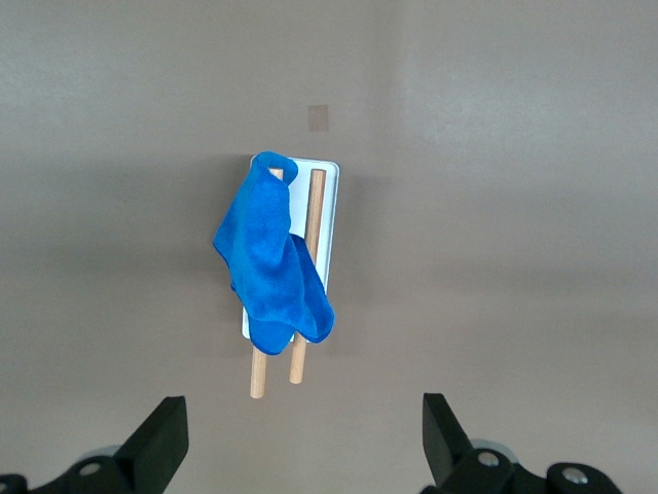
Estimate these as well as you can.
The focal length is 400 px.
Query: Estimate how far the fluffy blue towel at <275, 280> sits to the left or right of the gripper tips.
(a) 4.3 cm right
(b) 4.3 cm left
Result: b
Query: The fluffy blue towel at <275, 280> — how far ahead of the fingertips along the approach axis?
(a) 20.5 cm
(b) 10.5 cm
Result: a
